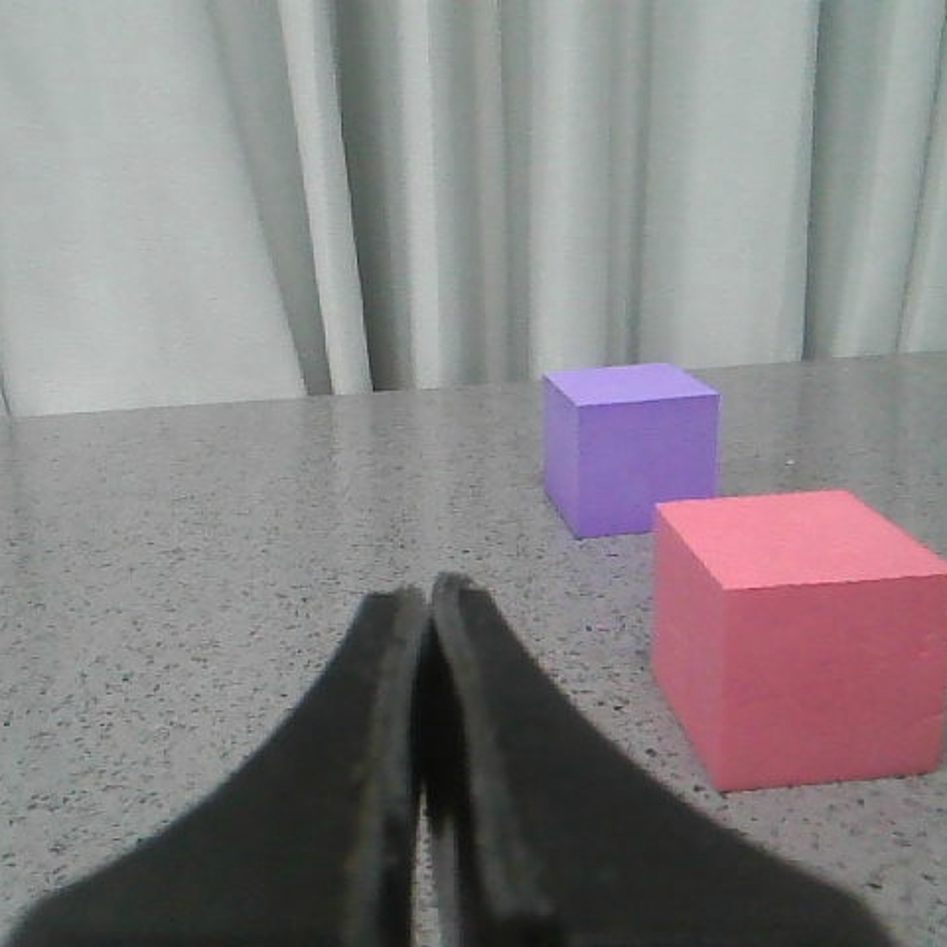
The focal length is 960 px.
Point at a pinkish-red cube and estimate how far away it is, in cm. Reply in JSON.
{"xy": [801, 652], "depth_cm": 24.3}
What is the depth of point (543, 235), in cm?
65.2
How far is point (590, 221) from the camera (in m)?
0.65
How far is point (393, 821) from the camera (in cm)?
7.1
